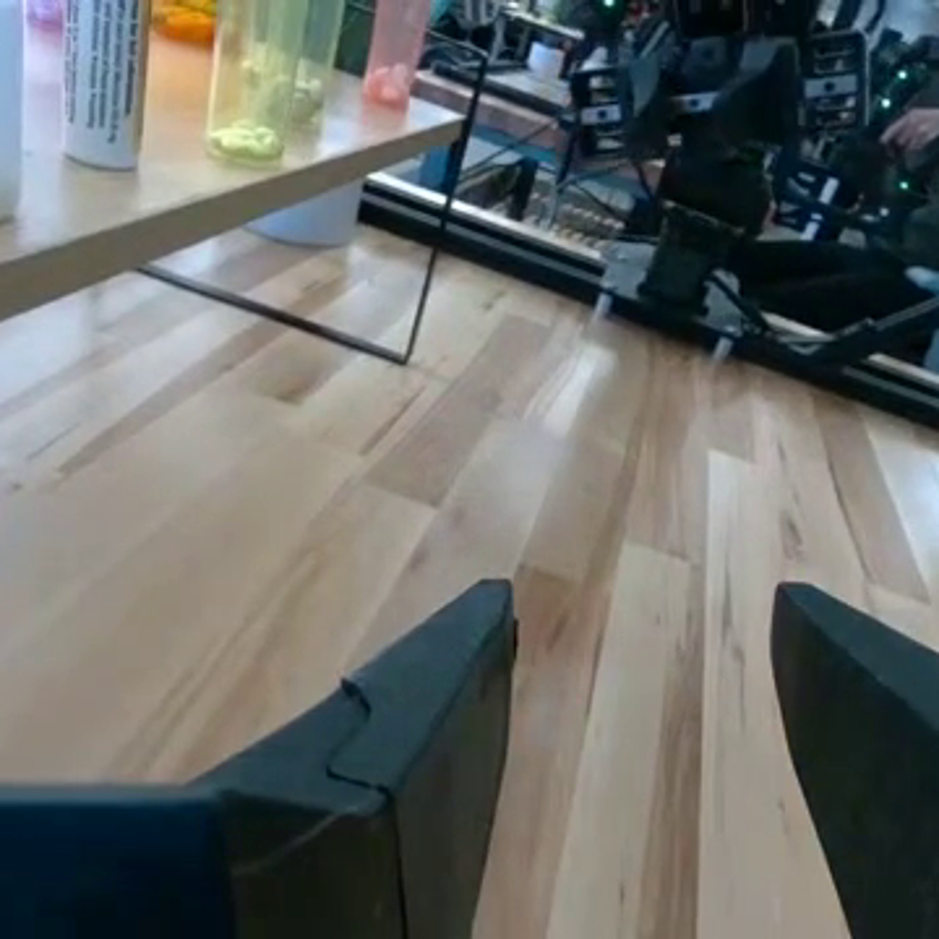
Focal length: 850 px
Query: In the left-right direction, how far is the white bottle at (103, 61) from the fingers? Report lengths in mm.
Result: Left by 123 millimetres.
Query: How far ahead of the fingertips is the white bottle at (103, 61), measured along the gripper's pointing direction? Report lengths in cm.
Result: 12.1 centimetres.
